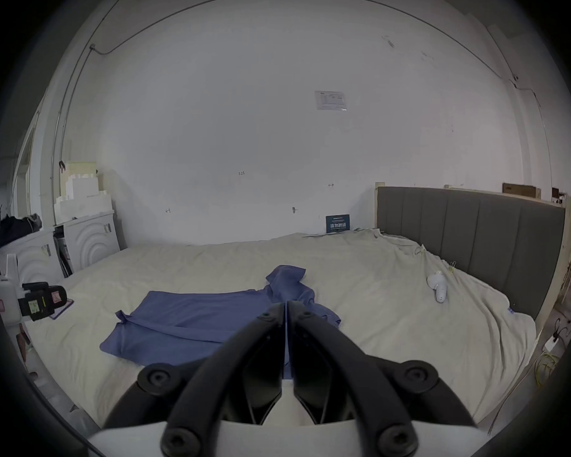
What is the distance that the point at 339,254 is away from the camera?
778 mm

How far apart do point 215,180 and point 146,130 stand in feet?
2.768

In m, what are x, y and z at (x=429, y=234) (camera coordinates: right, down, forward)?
(0.608, 0.026, 0.598)

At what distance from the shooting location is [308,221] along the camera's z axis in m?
1.240

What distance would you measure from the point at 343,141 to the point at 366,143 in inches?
7.22

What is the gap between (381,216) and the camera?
3.464 feet

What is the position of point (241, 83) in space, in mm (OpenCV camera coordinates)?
(-330, -1060, 1006)

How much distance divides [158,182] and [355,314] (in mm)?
1523

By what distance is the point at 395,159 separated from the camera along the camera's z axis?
114.4 cm

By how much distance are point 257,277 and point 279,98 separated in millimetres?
1167

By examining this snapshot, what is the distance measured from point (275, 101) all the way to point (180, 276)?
4.003ft

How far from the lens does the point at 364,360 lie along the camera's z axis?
1.96 inches

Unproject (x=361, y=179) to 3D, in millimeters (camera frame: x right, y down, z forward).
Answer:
(541, -348, 1181)

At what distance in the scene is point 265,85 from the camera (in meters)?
1.017

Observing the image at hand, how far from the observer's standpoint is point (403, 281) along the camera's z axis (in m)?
0.488

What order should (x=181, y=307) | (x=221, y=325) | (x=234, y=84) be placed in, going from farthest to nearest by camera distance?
(x=234, y=84), (x=181, y=307), (x=221, y=325)

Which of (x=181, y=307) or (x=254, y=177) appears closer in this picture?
(x=181, y=307)

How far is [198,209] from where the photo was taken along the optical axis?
1.213 metres

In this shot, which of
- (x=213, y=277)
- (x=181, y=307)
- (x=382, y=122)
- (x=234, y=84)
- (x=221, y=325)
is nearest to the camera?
(x=221, y=325)

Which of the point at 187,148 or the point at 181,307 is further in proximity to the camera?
the point at 187,148

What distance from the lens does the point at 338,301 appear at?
0.465 m

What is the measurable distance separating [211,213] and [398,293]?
120.4 cm
